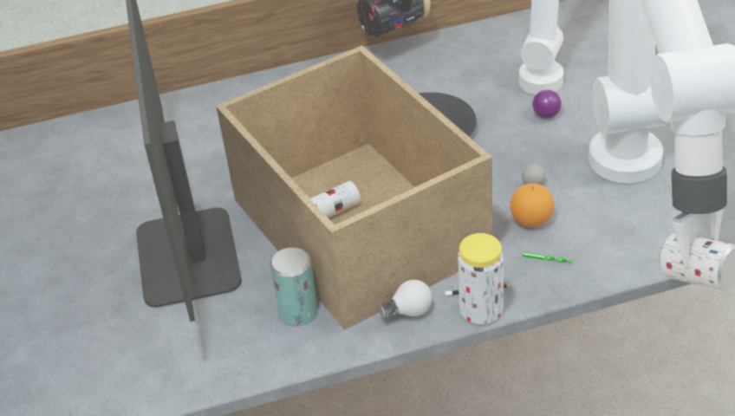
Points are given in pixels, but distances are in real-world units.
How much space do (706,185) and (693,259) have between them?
5.02 inches

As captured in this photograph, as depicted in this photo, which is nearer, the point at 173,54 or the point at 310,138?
the point at 310,138

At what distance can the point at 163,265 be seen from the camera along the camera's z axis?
205.4 centimetres

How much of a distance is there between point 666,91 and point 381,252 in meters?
0.50

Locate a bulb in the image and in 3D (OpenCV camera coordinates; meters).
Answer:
(408, 300), at (0.067, 0.149, 1.896)

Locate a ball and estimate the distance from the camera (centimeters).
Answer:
(533, 174), 212.0 centimeters

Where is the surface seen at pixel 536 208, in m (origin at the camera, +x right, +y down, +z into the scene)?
(0.291, 0.001, 2.023)

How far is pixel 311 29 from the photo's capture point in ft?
8.08

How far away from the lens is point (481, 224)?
6.443 feet

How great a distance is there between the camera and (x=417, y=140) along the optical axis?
81.72 inches

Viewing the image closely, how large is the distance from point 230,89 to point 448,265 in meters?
0.72

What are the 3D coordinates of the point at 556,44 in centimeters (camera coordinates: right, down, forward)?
(37.0, -32.1, 229.8)

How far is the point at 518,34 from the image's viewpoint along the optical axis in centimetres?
252.3

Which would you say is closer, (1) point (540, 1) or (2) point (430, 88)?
(1) point (540, 1)

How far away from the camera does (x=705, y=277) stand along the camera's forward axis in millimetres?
1816

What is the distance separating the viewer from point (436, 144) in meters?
2.01

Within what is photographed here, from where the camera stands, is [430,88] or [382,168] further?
[430,88]

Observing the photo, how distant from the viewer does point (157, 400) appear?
72.48 inches

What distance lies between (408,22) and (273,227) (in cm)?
60.0
